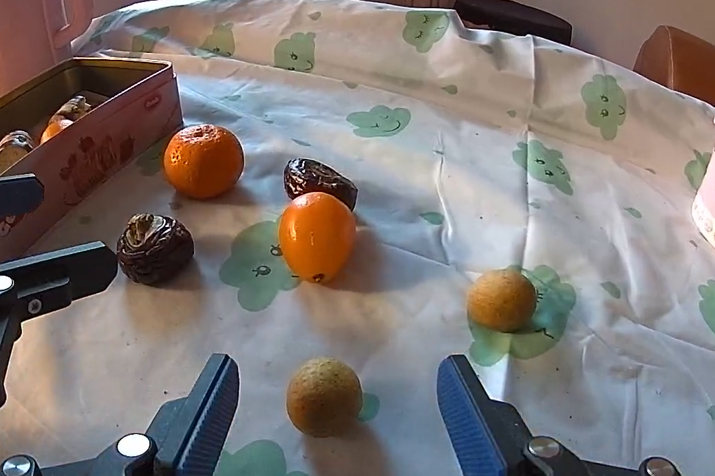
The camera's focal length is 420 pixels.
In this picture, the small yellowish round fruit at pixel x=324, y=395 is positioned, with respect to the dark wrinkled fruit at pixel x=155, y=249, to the right.
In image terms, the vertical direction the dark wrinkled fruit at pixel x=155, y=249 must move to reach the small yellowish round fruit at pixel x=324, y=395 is down.
